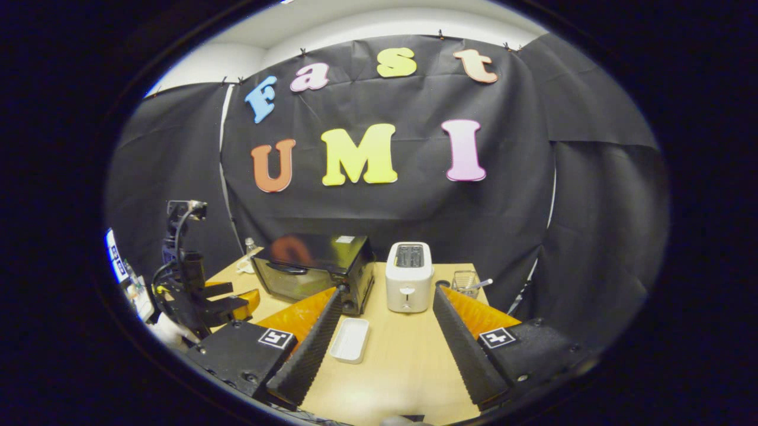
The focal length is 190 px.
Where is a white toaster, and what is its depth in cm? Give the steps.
Pixel: (409, 273)
Edge pixels: (385, 277), (432, 277)
Apparent size = 432 - 385 = 47 px
Actual size: about 11.2 cm
Distance = focal length * actual size / apparent size = 190 * 11.2 / 47 = 45.3 cm
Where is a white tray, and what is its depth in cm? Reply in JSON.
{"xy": [348, 345], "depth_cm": 34.0}
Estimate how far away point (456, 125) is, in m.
0.65
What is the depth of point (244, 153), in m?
0.87
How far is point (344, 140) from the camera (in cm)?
79.2
